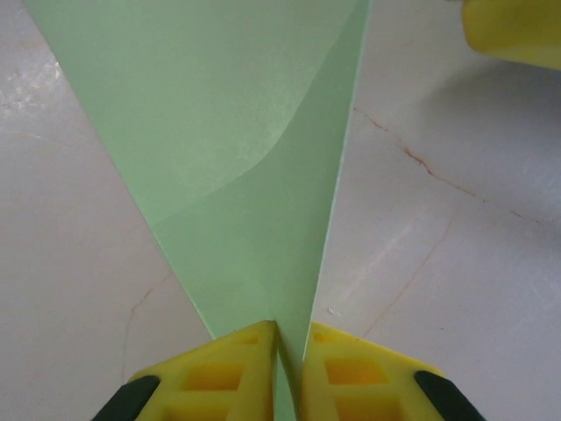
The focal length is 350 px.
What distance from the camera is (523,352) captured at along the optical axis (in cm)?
12.9

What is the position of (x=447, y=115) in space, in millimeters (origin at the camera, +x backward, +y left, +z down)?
(-123, -60, -34)

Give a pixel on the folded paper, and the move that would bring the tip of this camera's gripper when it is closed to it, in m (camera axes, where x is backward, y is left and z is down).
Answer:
(237, 132), offset (-0.016, 0.016, -0.060)

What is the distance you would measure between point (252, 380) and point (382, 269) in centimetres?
7.0

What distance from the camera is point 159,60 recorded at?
10.6cm

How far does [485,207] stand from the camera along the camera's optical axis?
12.6cm

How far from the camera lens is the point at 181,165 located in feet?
0.351

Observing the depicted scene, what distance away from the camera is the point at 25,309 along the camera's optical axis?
0.101m

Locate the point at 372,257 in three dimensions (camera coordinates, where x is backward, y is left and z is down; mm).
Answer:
(-119, -31, 16)

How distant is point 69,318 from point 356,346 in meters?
0.085

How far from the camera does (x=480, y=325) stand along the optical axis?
0.126 metres

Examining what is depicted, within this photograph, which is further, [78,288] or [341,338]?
[78,288]

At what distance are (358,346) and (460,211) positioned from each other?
7.5cm

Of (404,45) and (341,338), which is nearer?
(341,338)

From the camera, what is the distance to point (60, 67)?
0.334ft

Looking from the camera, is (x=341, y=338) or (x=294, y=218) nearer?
(x=341, y=338)

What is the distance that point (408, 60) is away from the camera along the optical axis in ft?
0.394

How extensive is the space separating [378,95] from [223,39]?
0.179ft
